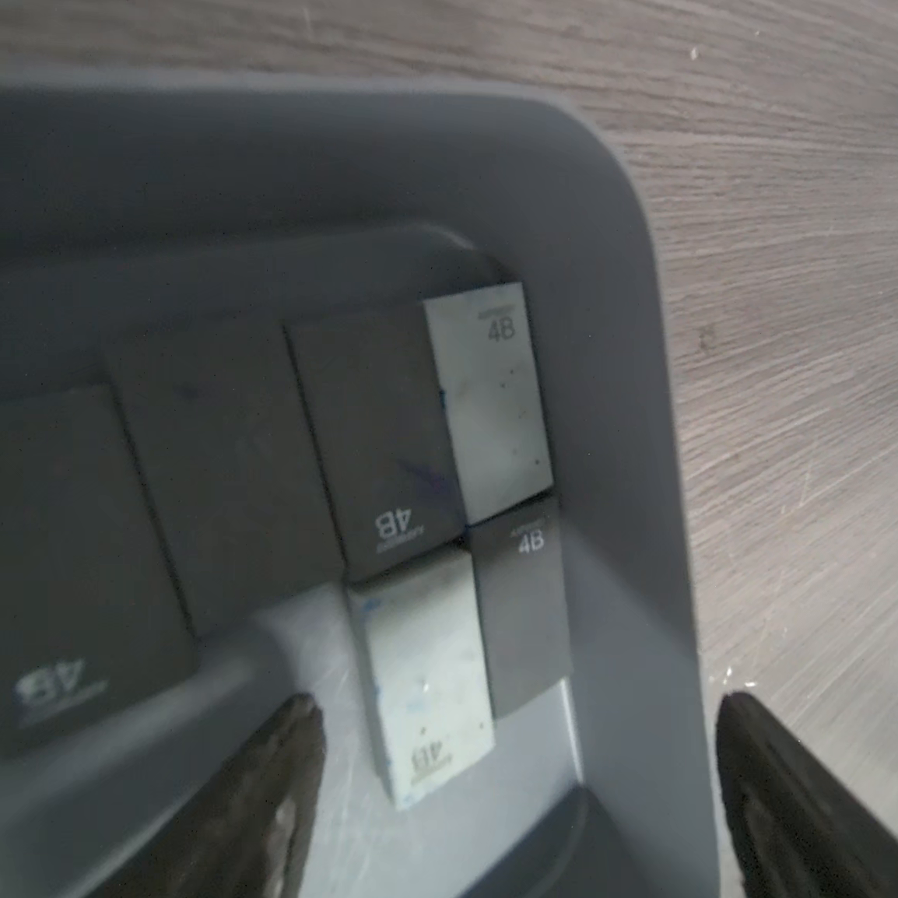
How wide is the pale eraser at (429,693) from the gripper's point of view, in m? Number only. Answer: 0.024
